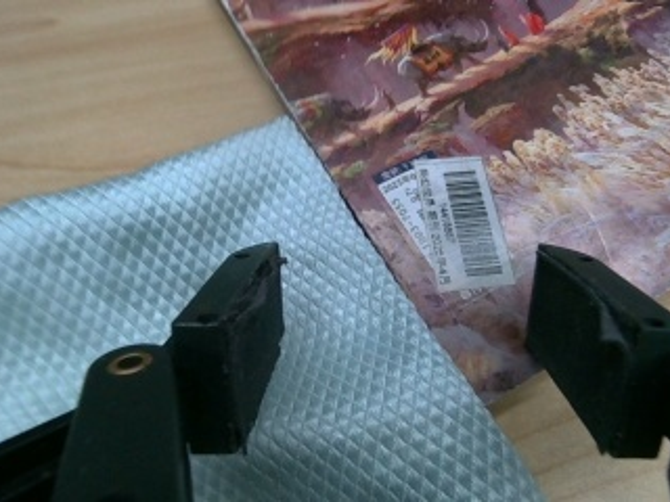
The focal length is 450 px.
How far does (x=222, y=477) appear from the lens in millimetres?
82

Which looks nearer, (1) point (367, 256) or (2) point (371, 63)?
(1) point (367, 256)

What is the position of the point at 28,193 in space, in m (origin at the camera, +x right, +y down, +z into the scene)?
(-0.087, -0.016, 0.133)

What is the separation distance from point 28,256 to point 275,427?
0.08m

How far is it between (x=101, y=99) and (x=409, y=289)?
115 millimetres

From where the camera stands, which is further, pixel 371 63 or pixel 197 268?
pixel 371 63

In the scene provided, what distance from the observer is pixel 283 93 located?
146mm

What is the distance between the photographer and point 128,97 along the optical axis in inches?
5.85

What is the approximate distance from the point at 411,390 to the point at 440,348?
0.01 meters

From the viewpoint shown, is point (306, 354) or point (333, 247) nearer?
point (306, 354)

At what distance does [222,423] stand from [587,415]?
60 millimetres

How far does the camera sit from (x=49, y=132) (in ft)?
0.47

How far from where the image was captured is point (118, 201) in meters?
0.12

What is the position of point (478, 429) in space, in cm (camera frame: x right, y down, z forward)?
(3.1, 3.9, 9.5)

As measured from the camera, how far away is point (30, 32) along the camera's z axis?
0.16 metres

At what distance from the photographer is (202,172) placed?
123mm

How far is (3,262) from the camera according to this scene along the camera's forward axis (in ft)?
0.38

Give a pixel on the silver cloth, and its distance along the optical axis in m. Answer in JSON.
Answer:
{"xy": [128, 314], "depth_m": 0.114}
